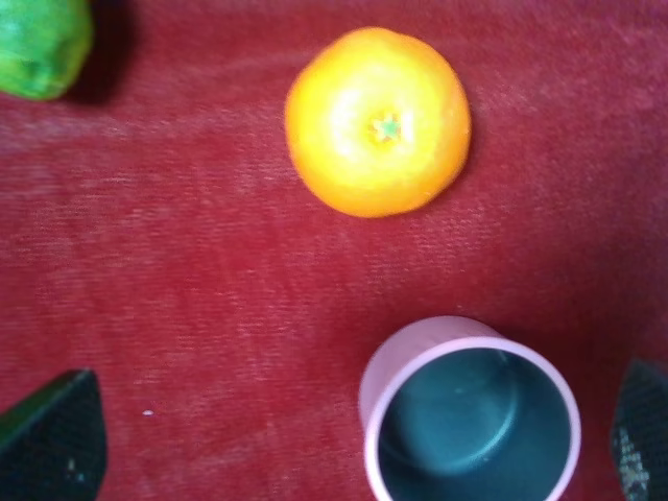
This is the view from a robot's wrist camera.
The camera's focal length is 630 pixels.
shift to point the fingers at the orange: right 0.012 m; up 0.031 m
fingertip plane to the orange: 0.134 m
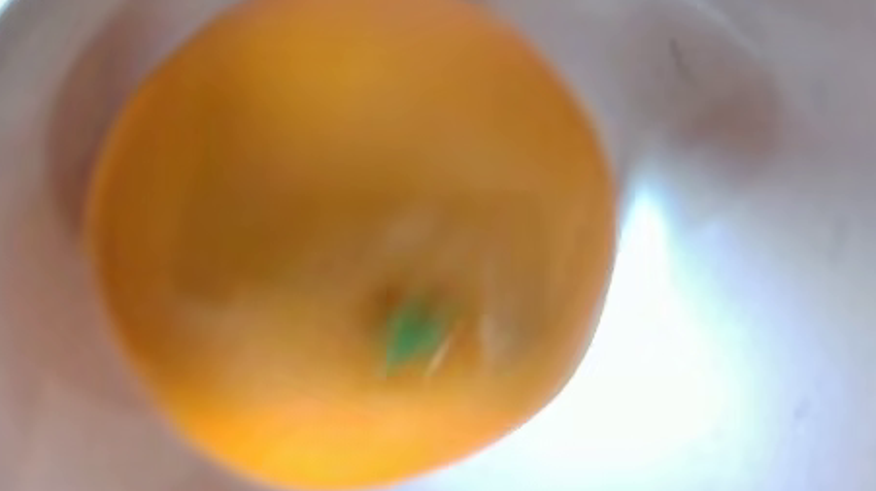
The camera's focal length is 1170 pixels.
fingertip plane to the orange: 0.037 m
